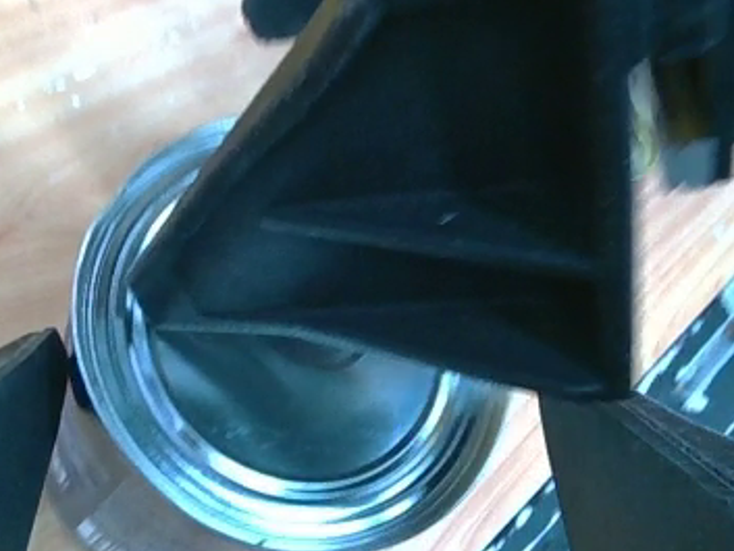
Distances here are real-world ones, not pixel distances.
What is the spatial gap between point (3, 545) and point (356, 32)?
0.301 feet

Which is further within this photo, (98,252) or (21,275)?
(21,275)

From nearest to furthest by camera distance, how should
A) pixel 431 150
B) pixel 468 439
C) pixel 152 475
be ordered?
pixel 431 150 < pixel 152 475 < pixel 468 439

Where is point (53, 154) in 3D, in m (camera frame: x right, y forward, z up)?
(-0.103, 0.259, 0.040)

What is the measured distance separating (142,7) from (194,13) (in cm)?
2.0

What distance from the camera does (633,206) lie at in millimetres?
89

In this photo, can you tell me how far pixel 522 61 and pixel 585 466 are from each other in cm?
6.8

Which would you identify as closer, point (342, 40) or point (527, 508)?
point (342, 40)

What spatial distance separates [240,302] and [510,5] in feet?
0.22

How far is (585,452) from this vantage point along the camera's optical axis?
128mm

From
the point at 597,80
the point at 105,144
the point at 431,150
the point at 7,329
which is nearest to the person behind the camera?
the point at 597,80

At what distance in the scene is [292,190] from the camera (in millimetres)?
111

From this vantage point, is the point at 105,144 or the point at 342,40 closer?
the point at 342,40

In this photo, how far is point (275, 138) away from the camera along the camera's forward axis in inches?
4.01

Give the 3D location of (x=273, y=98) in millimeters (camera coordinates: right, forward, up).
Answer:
(-11, 97, 21)

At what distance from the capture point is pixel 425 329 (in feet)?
0.40

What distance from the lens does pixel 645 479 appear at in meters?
0.11

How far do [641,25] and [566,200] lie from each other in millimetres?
29

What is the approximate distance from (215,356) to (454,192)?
5.3 cm

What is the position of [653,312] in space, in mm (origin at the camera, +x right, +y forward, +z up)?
(120, 350, -16)

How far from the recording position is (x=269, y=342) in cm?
14.0

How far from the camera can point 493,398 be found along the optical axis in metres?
0.16

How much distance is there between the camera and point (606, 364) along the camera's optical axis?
0.11 m
